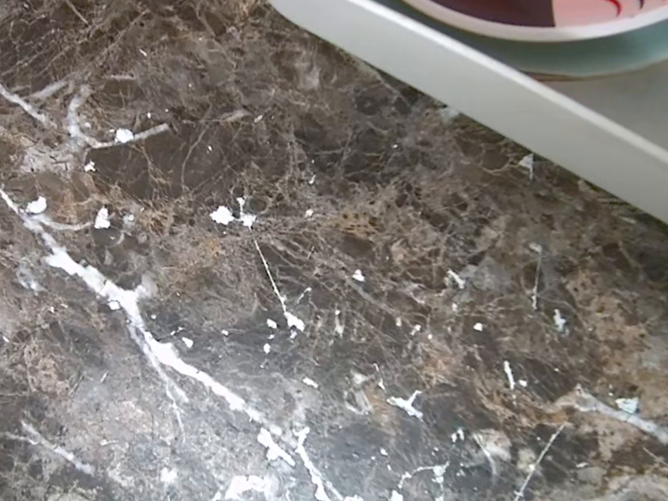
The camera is 23.5 cm above the countertop.
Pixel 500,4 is 3.5 cm above the countertop.
